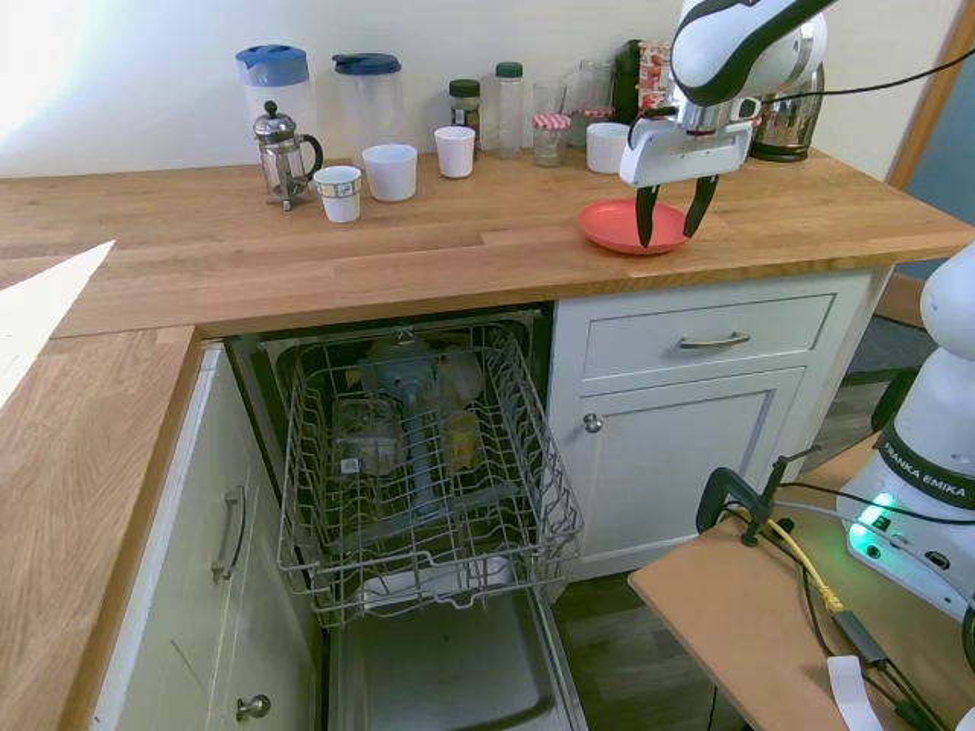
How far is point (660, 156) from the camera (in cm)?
76.9
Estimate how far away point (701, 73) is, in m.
0.60
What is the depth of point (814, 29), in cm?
61.6
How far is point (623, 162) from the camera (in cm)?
78.0
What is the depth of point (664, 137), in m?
0.76
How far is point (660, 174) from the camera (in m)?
0.79
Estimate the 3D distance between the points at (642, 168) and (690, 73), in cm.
16.2
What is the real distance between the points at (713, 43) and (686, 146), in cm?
20.3
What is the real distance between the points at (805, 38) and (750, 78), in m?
0.08
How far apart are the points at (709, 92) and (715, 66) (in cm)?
2.7
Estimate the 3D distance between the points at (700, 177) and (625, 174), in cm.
14.3
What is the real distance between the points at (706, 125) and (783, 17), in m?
0.21
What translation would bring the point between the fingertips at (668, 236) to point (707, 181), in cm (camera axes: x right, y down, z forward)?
4.3, -6.8, -4.5
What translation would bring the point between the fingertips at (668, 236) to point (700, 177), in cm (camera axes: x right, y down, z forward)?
3.6, -7.9, -3.4
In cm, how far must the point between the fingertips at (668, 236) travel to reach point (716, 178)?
10.2
